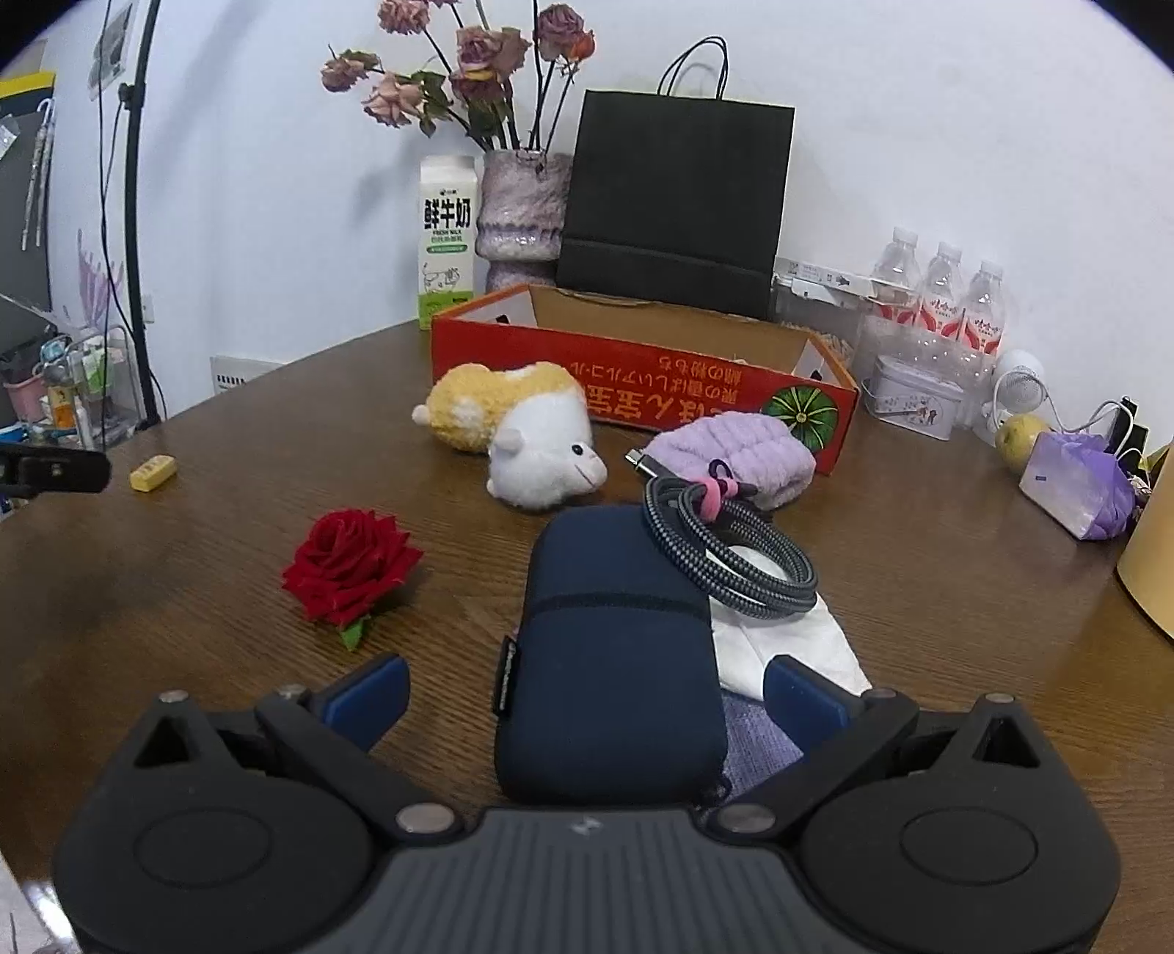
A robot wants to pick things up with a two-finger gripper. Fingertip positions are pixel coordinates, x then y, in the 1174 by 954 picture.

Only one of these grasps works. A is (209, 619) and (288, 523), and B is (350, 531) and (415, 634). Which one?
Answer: B

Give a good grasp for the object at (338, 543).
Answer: [[260, 594], [448, 571]]

